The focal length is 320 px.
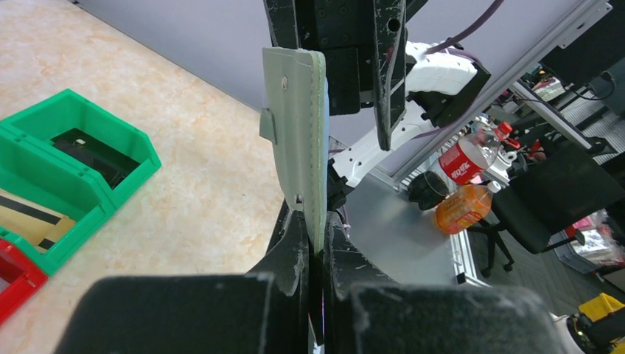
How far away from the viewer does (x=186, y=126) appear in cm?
70.2

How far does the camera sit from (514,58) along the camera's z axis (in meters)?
0.734

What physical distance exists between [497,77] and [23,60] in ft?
3.304

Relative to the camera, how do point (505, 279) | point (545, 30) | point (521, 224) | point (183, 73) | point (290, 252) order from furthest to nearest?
point (505, 279) > point (521, 224) > point (183, 73) > point (545, 30) > point (290, 252)

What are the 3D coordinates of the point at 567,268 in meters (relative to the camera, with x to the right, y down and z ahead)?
(2.730, 1.003, 3.442)

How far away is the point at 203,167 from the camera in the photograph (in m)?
0.659

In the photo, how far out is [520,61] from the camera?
728 mm

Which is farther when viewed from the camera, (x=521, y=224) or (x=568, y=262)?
(x=568, y=262)

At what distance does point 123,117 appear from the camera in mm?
632

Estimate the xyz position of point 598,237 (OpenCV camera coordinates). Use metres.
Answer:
(3.010, 0.642, 3.368)

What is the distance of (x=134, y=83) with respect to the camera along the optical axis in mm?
700

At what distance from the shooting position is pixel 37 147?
0.432 meters

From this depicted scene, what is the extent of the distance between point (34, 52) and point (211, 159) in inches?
15.42

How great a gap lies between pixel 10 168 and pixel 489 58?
0.935 meters

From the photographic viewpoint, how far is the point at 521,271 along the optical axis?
9.337ft

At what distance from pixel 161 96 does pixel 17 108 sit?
0.815ft

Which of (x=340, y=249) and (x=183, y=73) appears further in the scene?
(x=183, y=73)
